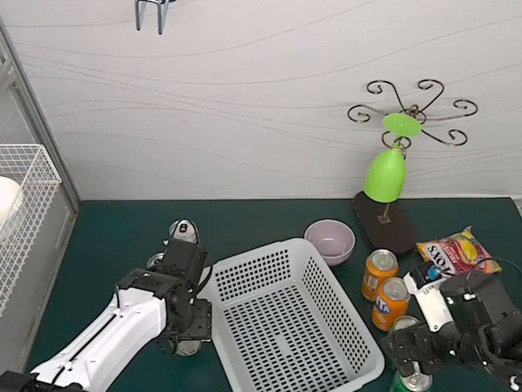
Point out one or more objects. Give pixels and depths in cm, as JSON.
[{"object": "orange Fanta can", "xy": [379, 264], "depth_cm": 99.3}, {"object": "black scrolled metal rack", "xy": [408, 121], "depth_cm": 95.1}, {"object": "dark oval stand base", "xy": [384, 226], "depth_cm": 118.6}, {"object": "pink ceramic cup", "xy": [336, 240], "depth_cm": 113.0}, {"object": "green plastic goblet", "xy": [382, 182], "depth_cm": 100.6}]
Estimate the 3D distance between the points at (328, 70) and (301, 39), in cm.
8.8
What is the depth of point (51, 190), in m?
0.798
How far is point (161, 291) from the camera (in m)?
0.619
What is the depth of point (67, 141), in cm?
110.9
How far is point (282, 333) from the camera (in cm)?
99.8
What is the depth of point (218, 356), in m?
0.855
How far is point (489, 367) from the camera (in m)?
0.542
